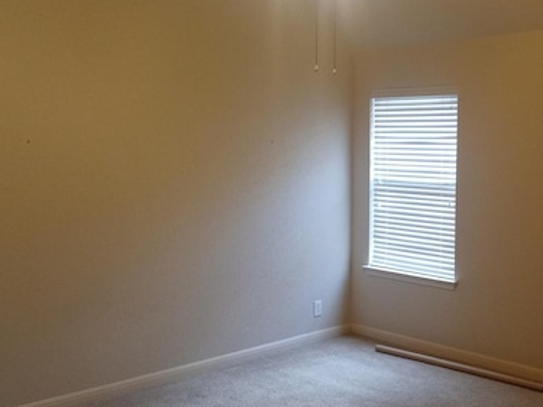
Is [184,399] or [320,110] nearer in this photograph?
[184,399]

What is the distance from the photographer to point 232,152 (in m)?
5.07

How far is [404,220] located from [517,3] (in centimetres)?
192

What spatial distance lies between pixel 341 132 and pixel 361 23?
2.90ft

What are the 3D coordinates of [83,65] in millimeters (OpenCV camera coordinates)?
(-1122, -827, 4356)

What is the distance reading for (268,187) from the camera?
5.30 meters

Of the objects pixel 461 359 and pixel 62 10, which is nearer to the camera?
pixel 62 10

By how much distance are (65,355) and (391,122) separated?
295 centimetres

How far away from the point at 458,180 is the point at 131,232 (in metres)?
2.35

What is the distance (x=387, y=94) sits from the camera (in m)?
5.55

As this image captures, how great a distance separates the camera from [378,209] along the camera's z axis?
227 inches

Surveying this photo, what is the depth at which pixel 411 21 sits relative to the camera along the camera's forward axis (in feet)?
16.7

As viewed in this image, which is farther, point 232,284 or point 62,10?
point 232,284

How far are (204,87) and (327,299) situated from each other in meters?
2.03

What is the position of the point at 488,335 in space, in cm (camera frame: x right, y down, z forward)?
(157, 95, 496)

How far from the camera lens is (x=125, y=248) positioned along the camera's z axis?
4617mm

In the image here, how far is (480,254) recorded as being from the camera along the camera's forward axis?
499 cm

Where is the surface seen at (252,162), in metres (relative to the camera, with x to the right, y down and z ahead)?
(-0.13, -0.30, 5.19)

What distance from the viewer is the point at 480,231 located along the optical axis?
4.98m

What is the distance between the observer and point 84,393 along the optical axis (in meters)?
4.48

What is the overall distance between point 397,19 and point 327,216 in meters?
1.65
